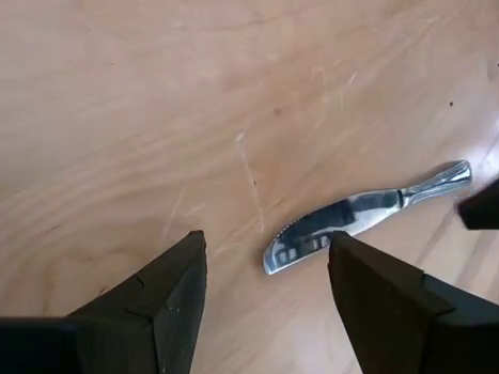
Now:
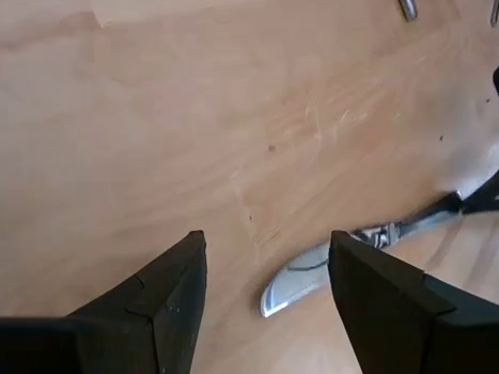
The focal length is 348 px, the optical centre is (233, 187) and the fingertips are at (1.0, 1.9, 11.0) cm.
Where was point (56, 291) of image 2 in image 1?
[56, 255]
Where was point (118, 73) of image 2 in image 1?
[112, 25]
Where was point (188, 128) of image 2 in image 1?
[189, 88]
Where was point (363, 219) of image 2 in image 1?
[369, 185]
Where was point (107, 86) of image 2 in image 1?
[100, 39]
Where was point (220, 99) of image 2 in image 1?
[222, 58]
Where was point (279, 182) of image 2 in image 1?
[284, 146]
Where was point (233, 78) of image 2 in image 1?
[236, 35]
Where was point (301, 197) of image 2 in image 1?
[307, 162]
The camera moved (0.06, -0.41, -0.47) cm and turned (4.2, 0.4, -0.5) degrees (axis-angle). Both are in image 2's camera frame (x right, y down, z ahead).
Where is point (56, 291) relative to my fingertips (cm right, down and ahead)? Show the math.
Match in image 1: (56, 255)
Lens distortion: small
Without the rotation = (56, 255) rotated by (-4.2, -0.4, 0.5) degrees = (49, 281)
Disparity in y = 281 - 291 = -10 px
Pixels from centre = 281 - 187 = 94 px
Depth = (focal length * move down - pixels from centre * move ahead) / disparity = (348 * (-0.41) - 94 * (-0.47)) / (-10) = (-142.68 - (-44.18)) / (-10) = -98.5 / (-10) = 9.8 cm
Right of the camera = (x - centre x) * depth / focal length = (56 - 233) * 9.8 / 348 = -5.0 cm
Down from the camera = (y - centre y) * depth / focal length = (291 - 187) * 9.8 / 348 = 2.9 cm
Offset = (right, down, depth) - fingertips = (-5.0, 2.9, 9.8) - (1.0, 1.9, 11.0) = (-6.0, 1.0, -1.2) cm
Between the fingers? no
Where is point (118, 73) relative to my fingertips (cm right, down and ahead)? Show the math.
Match in image 1: (112, 25)
Lens distortion: small
Without the rotation = (112, 25) rotated by (-4.2, -0.4, 0.5) degrees = (114, 54)
Disparity in y = 54 - 73 = -19 px
Pixels from centre = 54 - 187 = -133 px
Depth = (focal length * move down - pixels from centre * move ahead) / disparity = (348 * (-0.41) - (-133) * (-0.47)) / (-19) = (-142.68 - 62.51) / (-19) = -205.19 / (-19) = 10.8 cm
Right of the camera = (x - centre x) * depth / focal length = (118 - 233) * 10.8 / 348 = -3.6 cm
Down from the camera = (y - centre y) * depth / focal length = (73 - 187) * 10.8 / 348 = -3.5 cm
Offset = (right, down, depth) - fingertips = (-3.6, -3.5, 10.8) - (1.0, 1.9, 11.0) = (-4.6, -5.4, -0.2) cm
Between the fingers? no
